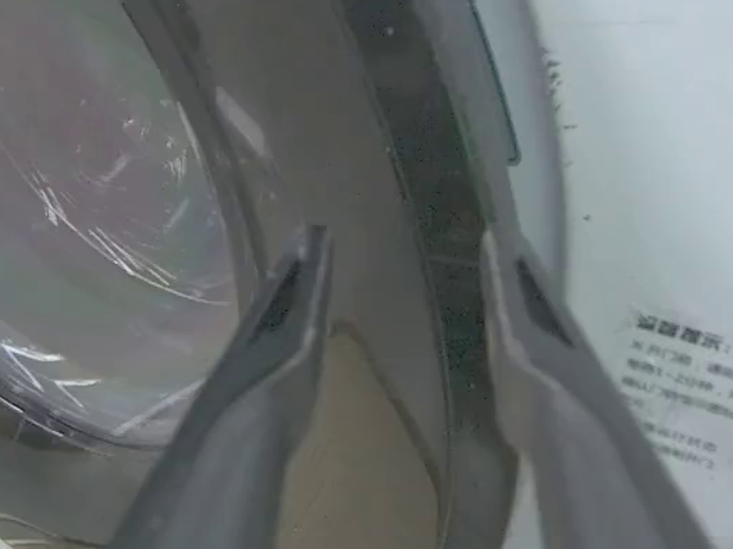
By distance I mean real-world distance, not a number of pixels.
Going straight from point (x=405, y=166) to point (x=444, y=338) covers 0.037 m.
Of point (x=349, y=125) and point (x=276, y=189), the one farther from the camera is point (x=276, y=189).
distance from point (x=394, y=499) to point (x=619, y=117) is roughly 0.106 m
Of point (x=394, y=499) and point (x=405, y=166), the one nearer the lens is point (x=405, y=166).
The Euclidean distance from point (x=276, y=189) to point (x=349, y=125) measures 0.029 m.
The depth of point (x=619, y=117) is 0.142 m.
